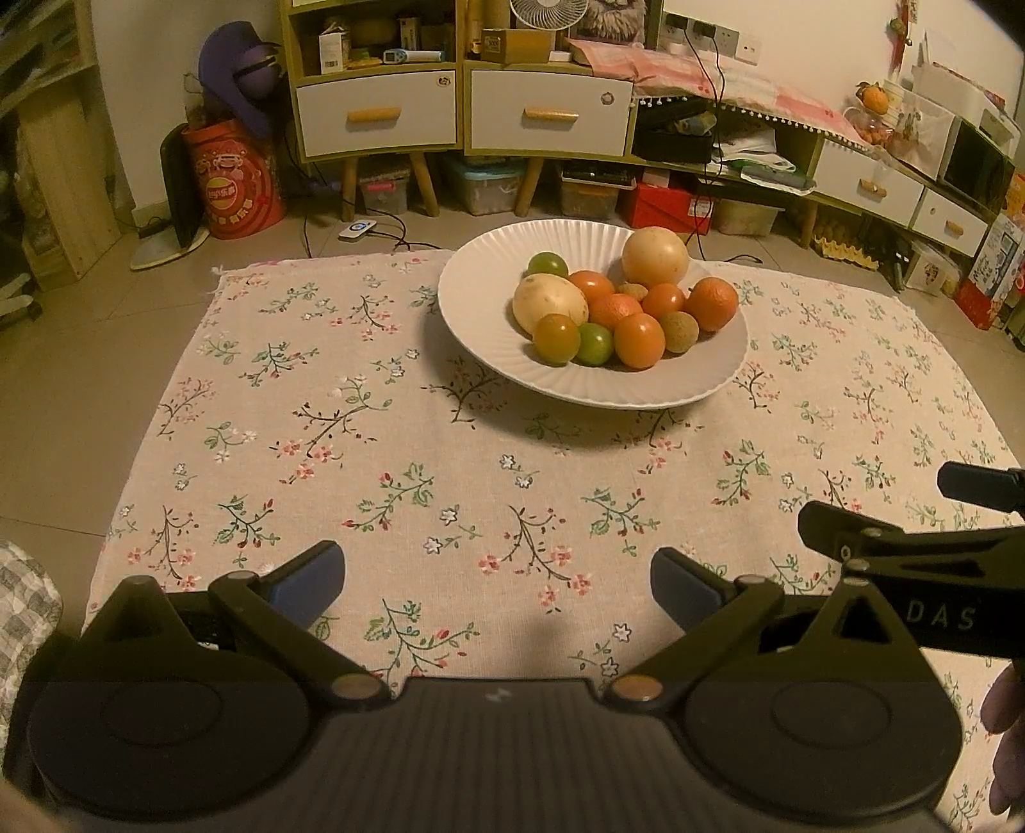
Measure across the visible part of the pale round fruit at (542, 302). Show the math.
Actual size ≈ 4.6 cm
Endpoints: (512, 310), (582, 293)
Size in the image = √((582 − 512)² + (310 − 293)²) = 72 px
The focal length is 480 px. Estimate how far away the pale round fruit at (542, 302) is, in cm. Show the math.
Distance = focal length × actual size / size in the image = 480 × 4.6 / 72 = 30.7 cm
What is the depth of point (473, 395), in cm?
29.1
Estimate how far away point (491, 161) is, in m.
1.02
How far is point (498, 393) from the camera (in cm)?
29.3
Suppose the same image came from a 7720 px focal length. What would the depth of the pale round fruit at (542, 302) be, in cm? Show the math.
Distance = focal length × actual size / size in the image = 7720 × 4.6 / 72 = 493.2 cm
